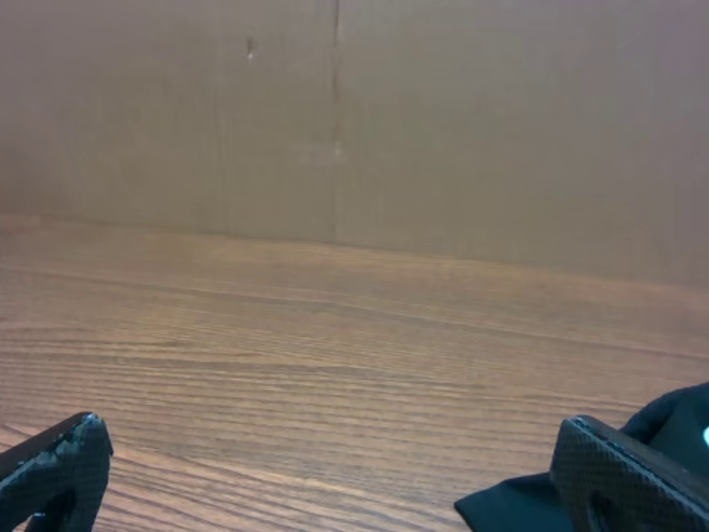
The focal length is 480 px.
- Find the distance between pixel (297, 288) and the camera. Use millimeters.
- 533 millimeters.
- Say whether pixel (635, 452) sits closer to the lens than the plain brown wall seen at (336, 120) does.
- Yep.
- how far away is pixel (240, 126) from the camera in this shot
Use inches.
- 23.1 inches.
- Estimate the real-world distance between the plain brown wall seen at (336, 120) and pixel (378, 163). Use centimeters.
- 7.3 centimeters.
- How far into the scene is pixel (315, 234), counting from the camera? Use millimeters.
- 643 millimeters.
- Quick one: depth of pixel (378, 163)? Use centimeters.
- 58.7 centimeters.
